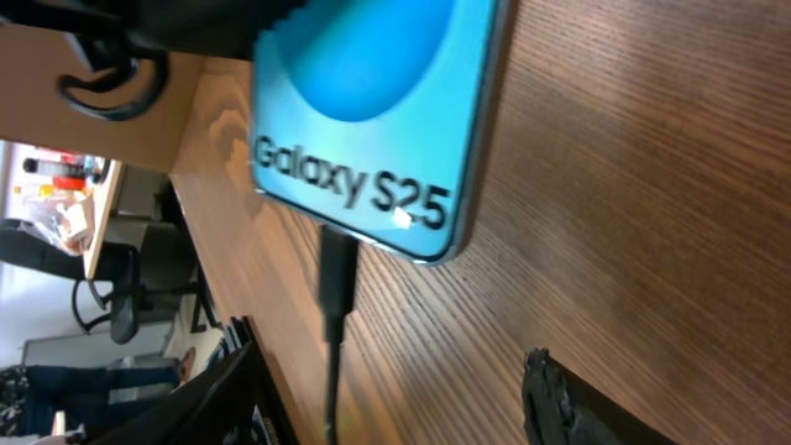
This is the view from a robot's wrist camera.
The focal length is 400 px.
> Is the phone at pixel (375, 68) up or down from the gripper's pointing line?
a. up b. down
a. up
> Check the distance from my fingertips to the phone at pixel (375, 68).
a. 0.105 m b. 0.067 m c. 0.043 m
b. 0.067 m
